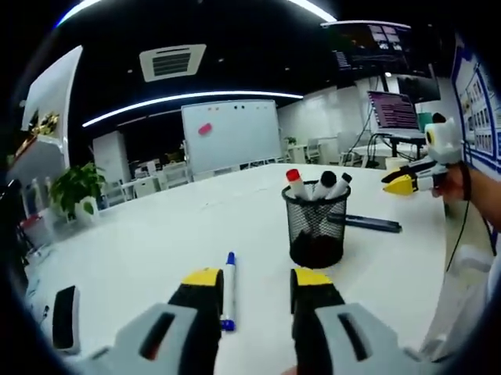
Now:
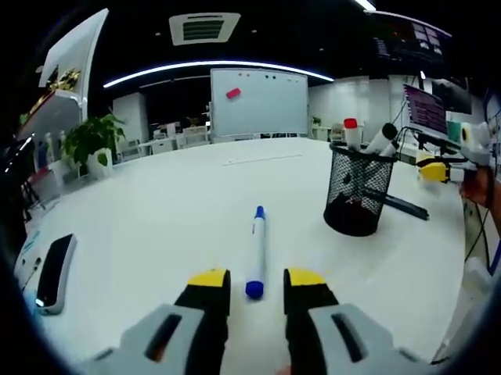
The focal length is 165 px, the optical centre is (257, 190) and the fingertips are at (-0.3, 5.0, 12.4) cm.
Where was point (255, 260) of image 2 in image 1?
[226, 303]
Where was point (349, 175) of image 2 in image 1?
[304, 218]
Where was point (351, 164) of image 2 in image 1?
[302, 209]
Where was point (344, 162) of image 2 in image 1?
[297, 208]
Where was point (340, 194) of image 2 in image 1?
[301, 232]
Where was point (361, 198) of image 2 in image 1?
[321, 232]
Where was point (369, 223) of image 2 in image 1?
[335, 252]
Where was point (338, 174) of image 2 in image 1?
[294, 217]
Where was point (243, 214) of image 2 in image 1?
[220, 254]
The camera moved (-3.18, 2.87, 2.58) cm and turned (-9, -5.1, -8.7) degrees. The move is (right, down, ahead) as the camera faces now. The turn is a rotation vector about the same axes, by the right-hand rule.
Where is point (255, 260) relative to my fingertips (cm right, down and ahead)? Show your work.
In image 1: (226, 303)
Lens distortion: too large to triangulate
Depth ~ 13.5 cm
Right of the camera ~ -0.2 cm
Down from the camera ~ 6.1 cm
Offset = (right, down, depth) - fingertips = (-0.2, 6.1, 13.5) - (-0.3, 5.0, 12.4) = (0.1, 1.1, 1.1) cm
Would the fingertips close on that exact spot? maybe
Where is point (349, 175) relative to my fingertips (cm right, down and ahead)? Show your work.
In image 1: (304, 218)
Lens distortion: too large to triangulate
Depth ~ 14.9 cm
Right of the camera ~ 9.4 cm
Down from the camera ~ -1.5 cm
Offset = (right, down, depth) - fingertips = (9.4, -1.5, 14.9) - (-0.3, 5.0, 12.4) = (9.7, -6.5, 2.5) cm
Would the fingertips close on that exact spot? no
